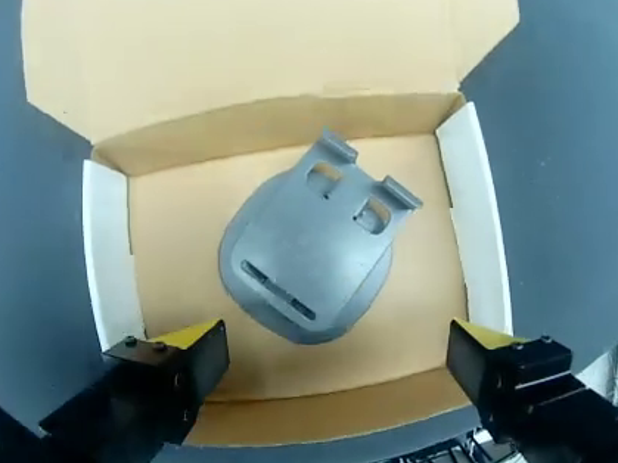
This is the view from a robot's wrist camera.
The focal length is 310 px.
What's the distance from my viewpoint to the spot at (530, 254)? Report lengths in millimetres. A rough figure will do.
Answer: 165
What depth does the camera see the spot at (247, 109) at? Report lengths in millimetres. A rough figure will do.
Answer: 135
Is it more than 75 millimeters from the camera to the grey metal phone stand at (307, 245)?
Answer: yes
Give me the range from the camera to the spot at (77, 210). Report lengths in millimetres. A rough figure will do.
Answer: 169
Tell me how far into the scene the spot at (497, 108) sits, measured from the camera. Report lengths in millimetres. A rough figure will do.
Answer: 172
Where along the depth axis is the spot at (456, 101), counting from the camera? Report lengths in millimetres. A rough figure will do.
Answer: 140
